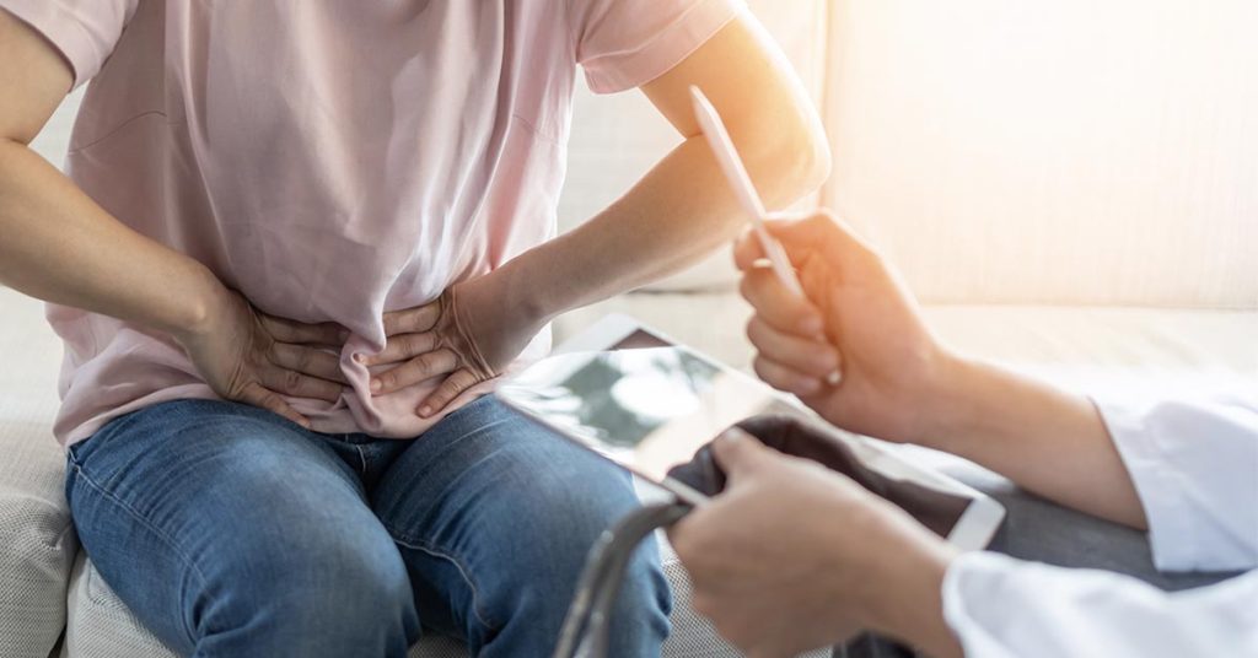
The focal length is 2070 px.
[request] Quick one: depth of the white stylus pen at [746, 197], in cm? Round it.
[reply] That's 94 cm.
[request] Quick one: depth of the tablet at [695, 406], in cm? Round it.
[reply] That's 101 cm.
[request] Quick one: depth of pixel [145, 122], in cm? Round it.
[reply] That's 113 cm.
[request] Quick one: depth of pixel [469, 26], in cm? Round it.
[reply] That's 115 cm.
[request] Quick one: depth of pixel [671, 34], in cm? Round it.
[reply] That's 116 cm.
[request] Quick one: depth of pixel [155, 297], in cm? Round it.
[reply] That's 108 cm.
